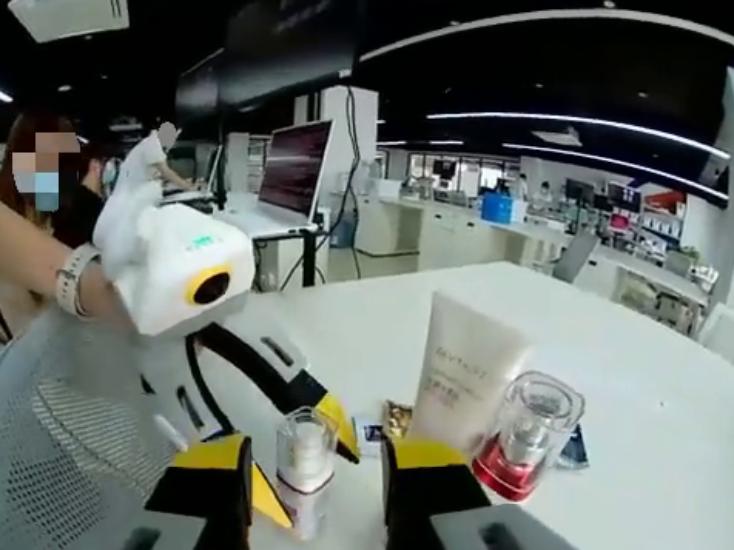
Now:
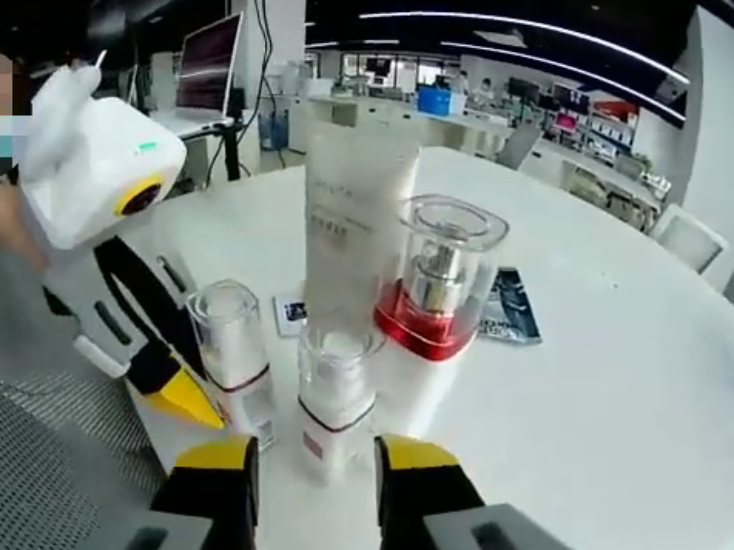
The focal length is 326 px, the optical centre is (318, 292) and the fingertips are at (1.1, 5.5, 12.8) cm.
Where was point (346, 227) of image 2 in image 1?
[459, 393]
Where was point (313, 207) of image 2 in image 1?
[430, 369]
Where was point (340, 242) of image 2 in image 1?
[449, 401]
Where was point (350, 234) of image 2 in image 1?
[461, 399]
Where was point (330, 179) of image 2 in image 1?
[450, 350]
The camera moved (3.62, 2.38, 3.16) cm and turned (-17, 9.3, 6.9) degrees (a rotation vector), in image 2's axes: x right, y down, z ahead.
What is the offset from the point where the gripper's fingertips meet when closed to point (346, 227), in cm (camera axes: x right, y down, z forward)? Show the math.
Match in image 1: (459, 393)
Lens distortion: too large to triangulate
Estimated depth ≈ 13.5 cm
Right of the camera = (x - centre x) × depth / focal length = (346 - 318) × 13.5 / 326 = 1.2 cm
Down from the camera = (y - centre y) × depth / focal length = (227 - 292) × 13.5 / 326 = -2.7 cm
Offset = (right, down, depth) - fingertips = (1.2, -2.7, 13.5) - (1.1, 5.5, 12.8) = (0.1, -8.2, 0.7) cm
Between the fingers? no
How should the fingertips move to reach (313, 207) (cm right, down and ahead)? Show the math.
Match in image 1: (430, 369)
Lens distortion: too large to triangulate
Estimated depth ≈ 14.6 cm
Right of the camera = (x - centre x) × depth / focal length = (313 - 318) × 14.6 / 326 = -0.2 cm
Down from the camera = (y - centre y) × depth / focal length = (207 - 292) × 14.6 / 326 = -3.8 cm
Offset = (right, down, depth) - fingertips = (-0.2, -3.8, 14.6) - (1.1, 5.5, 12.8) = (-1.3, -9.3, 1.8) cm
Between the fingers? no
